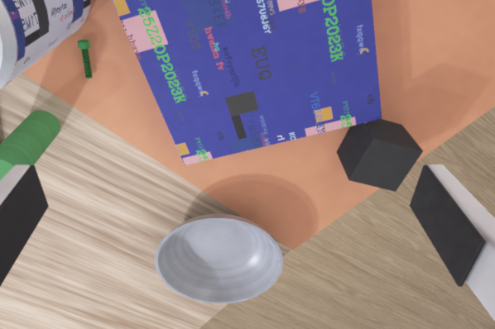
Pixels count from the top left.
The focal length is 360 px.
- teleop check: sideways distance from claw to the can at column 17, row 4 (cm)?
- Best guess: 9.5 cm left.
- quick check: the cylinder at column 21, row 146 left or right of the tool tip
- It's left for the cylinder at column 21, row 146.
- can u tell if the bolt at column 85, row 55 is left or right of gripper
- Left, I think.
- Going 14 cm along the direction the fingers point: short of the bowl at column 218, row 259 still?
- yes
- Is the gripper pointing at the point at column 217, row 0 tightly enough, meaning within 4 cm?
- yes
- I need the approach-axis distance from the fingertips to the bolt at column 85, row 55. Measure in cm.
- 17.9 cm along the approach axis.
